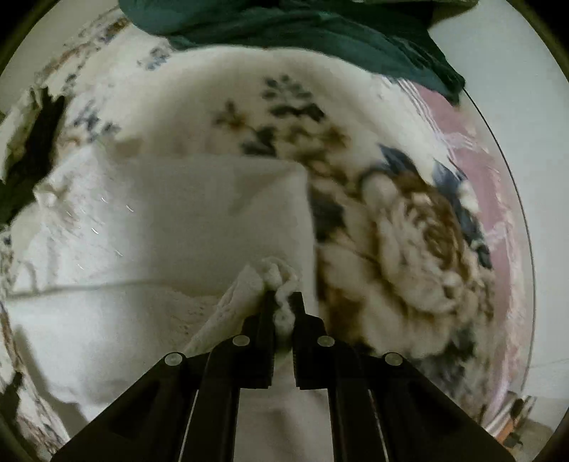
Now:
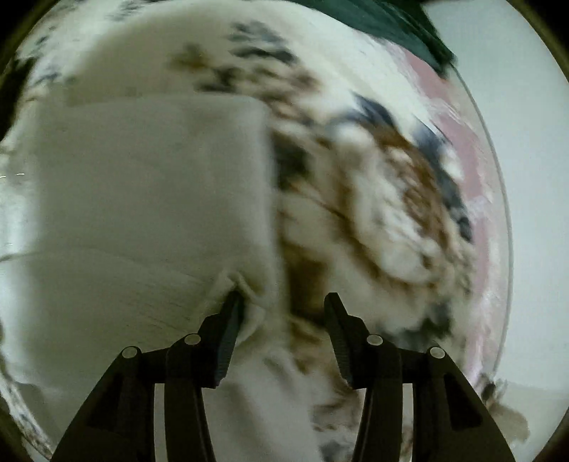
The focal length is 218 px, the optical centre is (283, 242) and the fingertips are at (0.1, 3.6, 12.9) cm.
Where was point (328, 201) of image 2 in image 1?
[361, 249]
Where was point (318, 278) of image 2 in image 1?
[355, 315]
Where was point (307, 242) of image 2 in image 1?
[344, 284]
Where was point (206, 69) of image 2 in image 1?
[246, 128]
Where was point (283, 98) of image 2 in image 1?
[318, 157]
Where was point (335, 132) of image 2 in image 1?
[365, 185]
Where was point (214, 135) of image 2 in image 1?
[262, 194]
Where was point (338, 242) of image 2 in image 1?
[371, 283]
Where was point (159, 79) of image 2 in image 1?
[202, 136]
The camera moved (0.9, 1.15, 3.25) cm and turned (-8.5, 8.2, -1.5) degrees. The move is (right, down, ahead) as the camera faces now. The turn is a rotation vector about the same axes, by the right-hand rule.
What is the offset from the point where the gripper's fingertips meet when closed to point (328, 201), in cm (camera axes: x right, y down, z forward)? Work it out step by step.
Match in image 1: (361, 249)
Lens distortion: too large to triangulate
Depth by eye ~ 16.9 cm
Right of the camera ~ 3.6 cm
Down from the camera ~ -3.3 cm
Offset = (right, down, depth) - fingertips = (3.6, -3.3, 16.9) - (0.1, 3.6, 12.9) = (3.5, -6.9, 4.0) cm
Is that point where the fingertips would close? no
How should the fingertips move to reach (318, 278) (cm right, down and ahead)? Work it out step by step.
Match in image 1: (355, 315)
Lens distortion: small
With the camera's turn undone = (355, 315) rotated by (8.5, -8.2, 1.5) degrees = (318, 280)
Shift in y = 280 - 278 = 2 px, too small to triangulate
Depth by eye ~ 16.7 cm
Right of the camera = (x - centre x) * depth / focal length = (318 - 283) * 16.7 / 218 = 2.7 cm
Down from the camera = (y - centre y) * depth / focal length = (278 - 242) * 16.7 / 218 = 2.8 cm
Offset = (right, down, depth) - fingertips = (2.7, 2.8, 16.7) - (0.1, 3.6, 12.9) = (2.6, -0.8, 3.8) cm
Is that point where the fingertips would close? no
